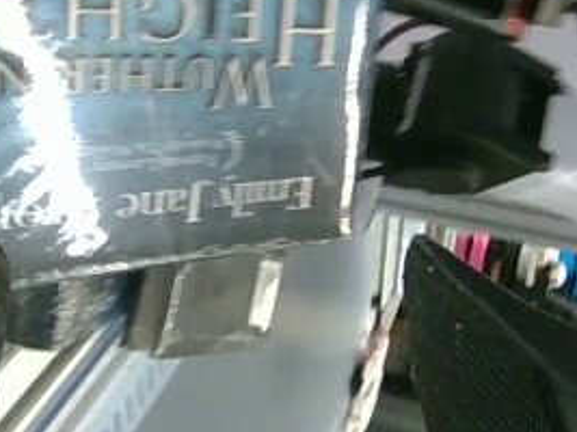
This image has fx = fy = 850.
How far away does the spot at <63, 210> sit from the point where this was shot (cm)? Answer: 22.1
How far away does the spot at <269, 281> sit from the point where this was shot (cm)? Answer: 42.4
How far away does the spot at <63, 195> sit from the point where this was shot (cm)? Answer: 22.0
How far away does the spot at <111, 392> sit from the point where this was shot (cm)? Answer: 38.1
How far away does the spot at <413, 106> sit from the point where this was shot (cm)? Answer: 47.3
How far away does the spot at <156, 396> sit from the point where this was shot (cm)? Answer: 43.5
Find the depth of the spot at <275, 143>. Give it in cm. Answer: 25.5
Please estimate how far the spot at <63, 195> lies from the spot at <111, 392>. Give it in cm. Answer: 18.2
